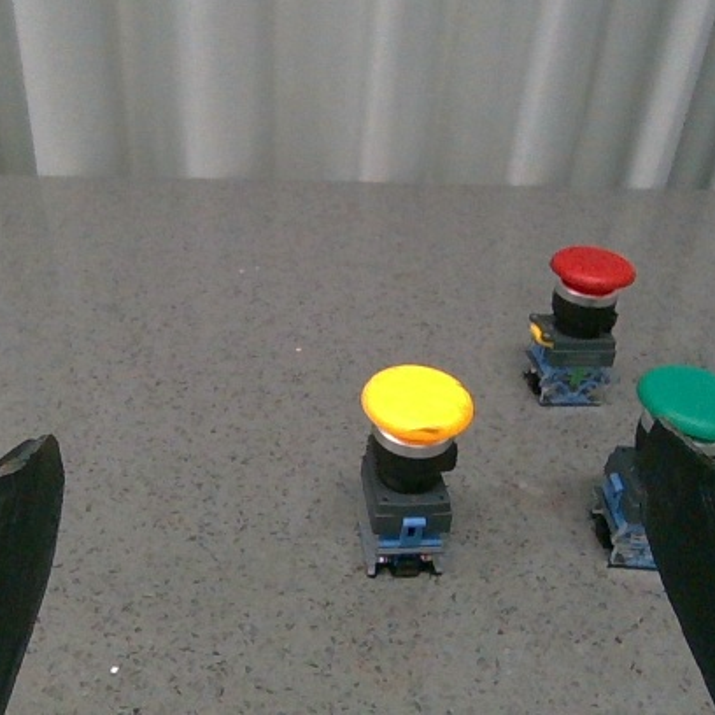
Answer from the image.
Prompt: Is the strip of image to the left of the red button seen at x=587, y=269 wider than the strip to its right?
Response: Yes.

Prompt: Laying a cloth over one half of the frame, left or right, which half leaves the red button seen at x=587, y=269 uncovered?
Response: Left.

